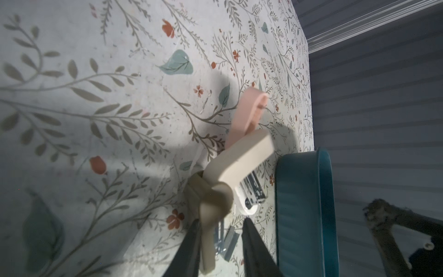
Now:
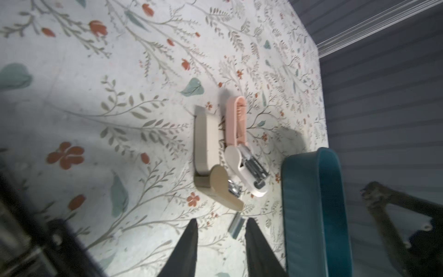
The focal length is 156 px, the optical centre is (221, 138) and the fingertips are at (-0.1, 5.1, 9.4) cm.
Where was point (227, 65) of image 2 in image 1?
[222, 42]
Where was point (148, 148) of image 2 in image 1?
[104, 149]
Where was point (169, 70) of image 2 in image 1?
[143, 33]
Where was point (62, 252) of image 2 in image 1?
out of view
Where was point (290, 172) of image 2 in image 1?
[285, 174]
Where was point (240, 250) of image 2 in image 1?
[232, 272]
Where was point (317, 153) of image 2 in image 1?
[316, 154]
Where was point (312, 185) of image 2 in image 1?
[310, 188]
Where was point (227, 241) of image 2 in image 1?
[218, 265]
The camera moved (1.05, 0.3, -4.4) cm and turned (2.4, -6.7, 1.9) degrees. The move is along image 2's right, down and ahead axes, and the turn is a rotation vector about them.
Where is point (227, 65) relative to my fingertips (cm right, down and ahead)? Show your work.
Match in image 1: (222, 42)
Lens distortion: small
Corrected for the turn = (222, 42) rotated by (-2.4, 6.7, -1.9) degrees = (237, 50)
Shift in y = 50 - 65 = -15 px
Pixels from centre = 50 - 138 = -88 px
Depth = (focal length * move down - pixels from centre * move ahead) / shift = (156 * 0.3 - (-88) * (-4.4)) / (-15) = (46.8 - 387.2) / (-15) = -340.4 / (-15) = 22.7 cm
Right of the camera ~ 0.9 cm
Down from the camera ~ -9.9 cm
Offset = (right, down, depth) - fingertips = (0.9, -9.9, 22.7) - (-0.1, 5.1, 9.4) = (1.0, -15.0, 13.3) cm
If I closed now, would that point be between the fingertips? no
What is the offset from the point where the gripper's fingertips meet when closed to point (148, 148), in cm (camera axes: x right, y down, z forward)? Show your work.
Match in image 1: (104, 149)
Lens distortion: small
Corrected for the turn = (104, 149) rotated by (-2.4, 6.7, -1.9) degrees = (130, 158)
Shift in x = 130 - 148 = -18 px
Pixels from centre = 130 - 221 = -91 px
Depth = (focal length * move right - pixels from centre * move ahead) / shift = (156 * 1.05 - (-91) * (-4.4)) / (-18) = (163.8 - 400.4) / (-18) = -236.6 / (-18) = 13.1 cm
Right of the camera = (x - centre x) * depth / focal length = (148 - 221) * 13.1 / 156 = -6.1 cm
Down from the camera = (y - centre y) * depth / focal length = (148 - 138) * 13.1 / 156 = 0.8 cm
Offset = (right, down, depth) - fingertips = (-6.1, 0.8, 13.1) - (-0.1, 5.1, 9.4) = (-6.0, -4.3, 3.7) cm
If I closed now, would that point be between the fingertips? no
